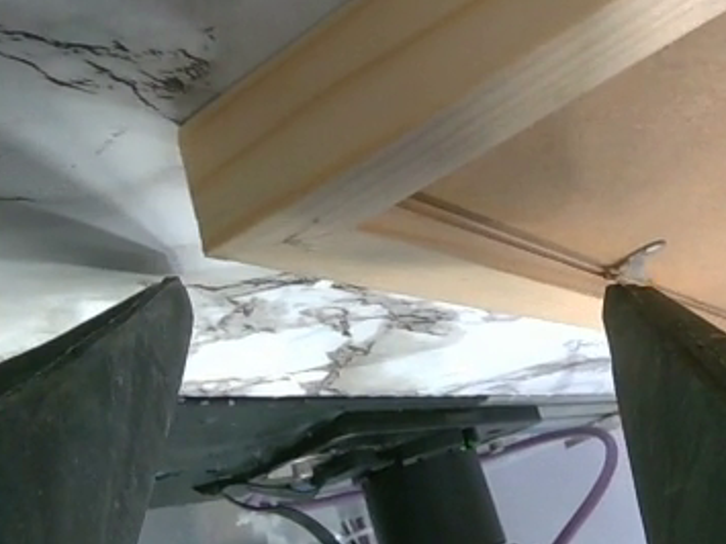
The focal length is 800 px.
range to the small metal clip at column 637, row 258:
7.7 in
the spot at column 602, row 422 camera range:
25.1 in
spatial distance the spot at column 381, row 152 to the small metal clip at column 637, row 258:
5.0 in
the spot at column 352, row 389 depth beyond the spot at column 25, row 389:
7.8 in
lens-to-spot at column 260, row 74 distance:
4.0 in
